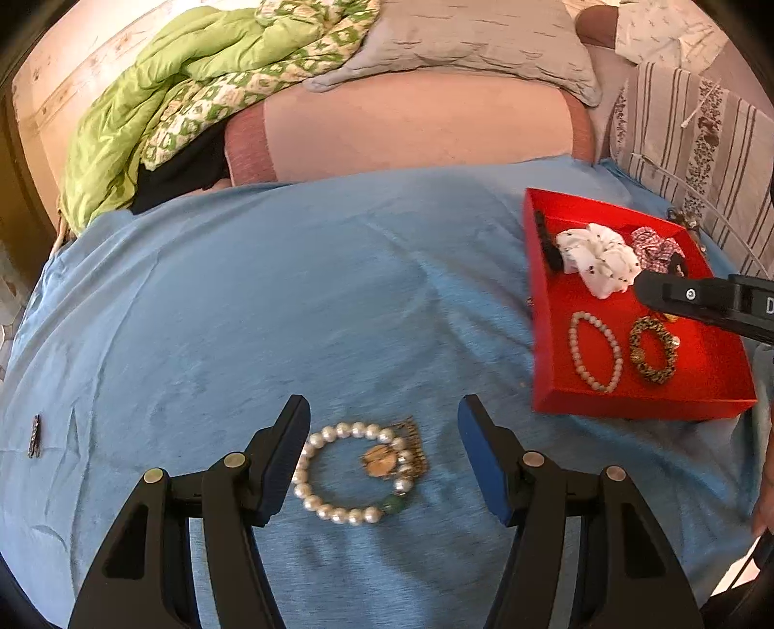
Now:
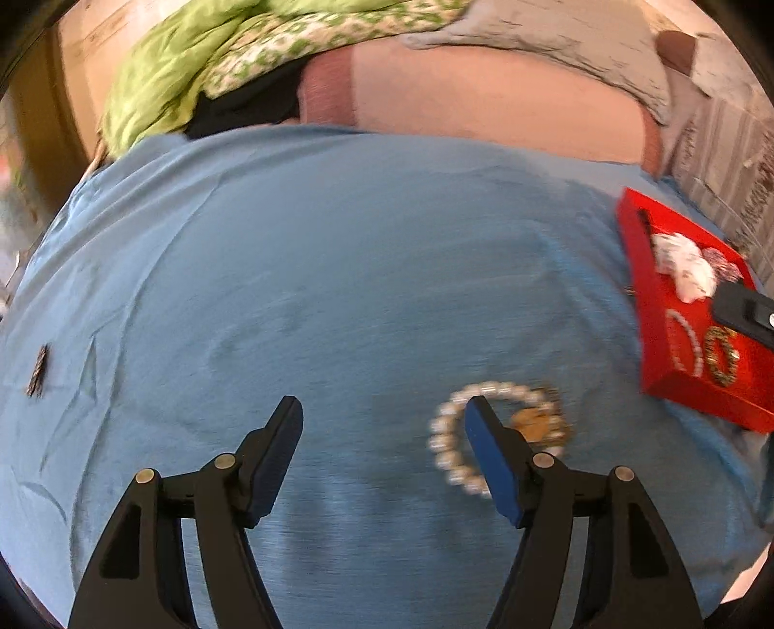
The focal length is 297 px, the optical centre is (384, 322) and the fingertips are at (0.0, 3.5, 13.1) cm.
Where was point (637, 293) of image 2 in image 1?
[533, 304]
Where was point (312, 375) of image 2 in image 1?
[213, 427]
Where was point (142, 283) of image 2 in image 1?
[104, 359]
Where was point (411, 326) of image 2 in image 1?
[284, 380]
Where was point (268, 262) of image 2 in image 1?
[190, 333]
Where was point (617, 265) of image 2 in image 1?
[520, 277]
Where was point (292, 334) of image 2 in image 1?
[201, 396]
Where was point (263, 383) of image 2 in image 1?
[184, 435]
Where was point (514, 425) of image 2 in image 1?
[363, 461]
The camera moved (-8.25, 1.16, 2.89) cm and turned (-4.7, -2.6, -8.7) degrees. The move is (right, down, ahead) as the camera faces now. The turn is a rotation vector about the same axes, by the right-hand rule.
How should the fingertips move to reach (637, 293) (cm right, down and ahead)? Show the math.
Same point in image 1: (533, 304)
Lens distortion: too large to triangulate
Estimated depth ≈ 18.3 cm
Right of the camera ≈ 21.6 cm
Down from the camera ≈ -2.4 cm
From the fingertips = (right, down, depth) − fingertips = (21.6, -2.4, 18.3) − (0.0, 3.5, 13.1) = (21.6, -5.9, 5.2) cm
Between the fingers? no
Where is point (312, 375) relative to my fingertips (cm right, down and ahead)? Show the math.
Same point in image 1: (213, 427)
Lens distortion: too large to triangulate
Estimated depth ≈ 15.8 cm
Right of the camera = (x − centre x) × depth / focal length = (312 − 384) × 15.8 / 297 = -3.8 cm
Down from the camera = (y − centre y) × depth / focal length = (375 − 322) × 15.8 / 297 = 2.8 cm
From the fingertips = (right, down, depth) − fingertips = (-3.8, 2.8, 15.8) − (0.0, 3.5, 13.1) = (-3.8, -0.7, 2.7) cm
Between the fingers? no
